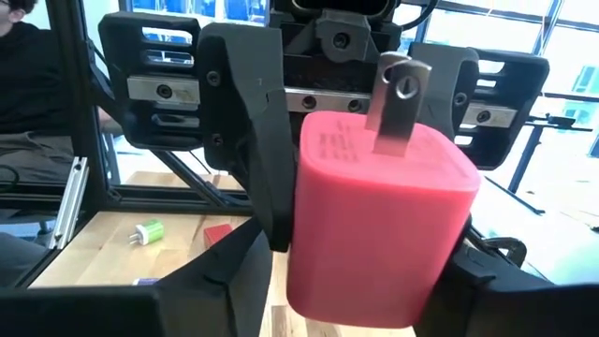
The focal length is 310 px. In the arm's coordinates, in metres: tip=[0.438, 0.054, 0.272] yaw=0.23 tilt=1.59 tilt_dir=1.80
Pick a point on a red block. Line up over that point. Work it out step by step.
Red block: pixel (217, 229)
Spot straight below the gripper: below the picture
Offset right in the picture ≈ -0.144 m
Offset up in the picture ≈ 0.356 m
Picture right, in the arm's axes = (cos(yaw), sin(yaw)) = (cos(0.23), sin(0.23)) = (0.974, 0.228)
Picture up, in the arm's axes = (-sin(yaw), cos(yaw)) = (-0.228, 0.974)
Move = offset right × picture right + offset up × picture up = -0.144 × (0.974, 0.228) + 0.356 × (-0.228, 0.974) = (-0.221, 0.314) m
Goal = tip + move = (0.438, 0.054) + (-0.221, 0.314) = (0.217, 0.368) m
Length of the move = √((-0.221)² + 0.314²) = 0.384 m
Lined up already (within 0.02 m)? 0.384 ≥ 0.02, so no
